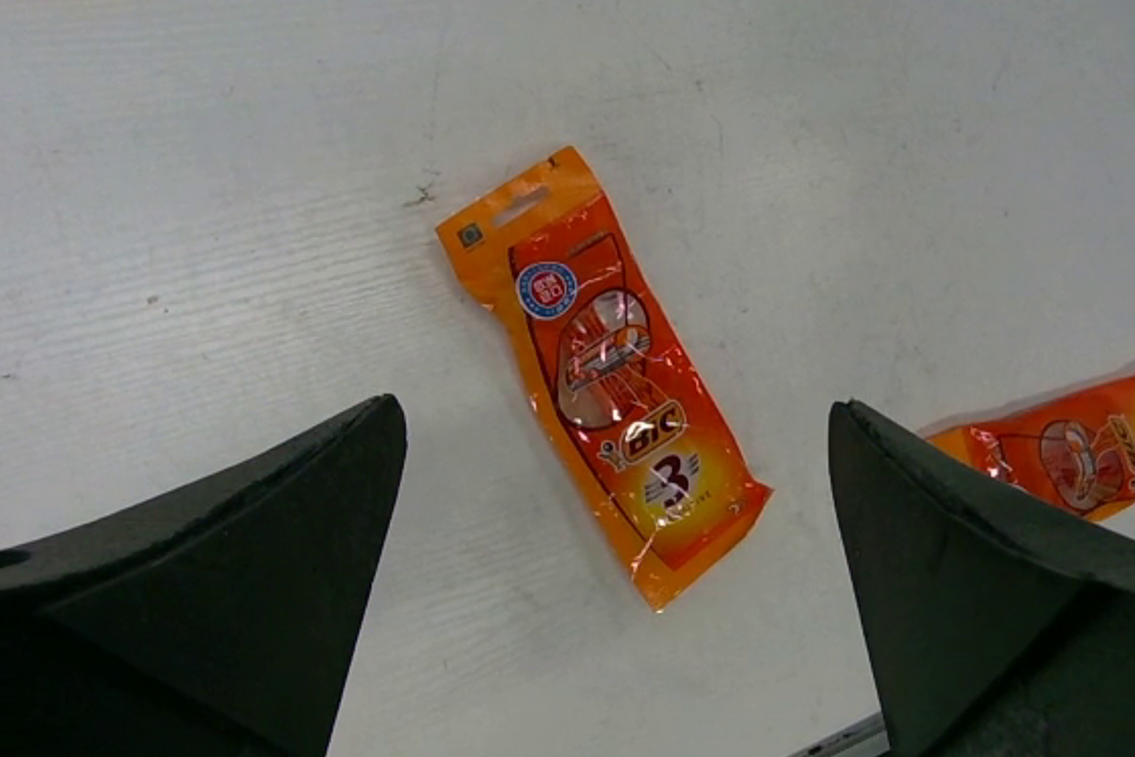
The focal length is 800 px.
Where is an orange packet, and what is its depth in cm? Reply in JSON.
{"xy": [630, 415], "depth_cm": 33.5}
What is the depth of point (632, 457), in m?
0.33
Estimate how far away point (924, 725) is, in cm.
10.0
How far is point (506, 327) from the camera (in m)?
0.32
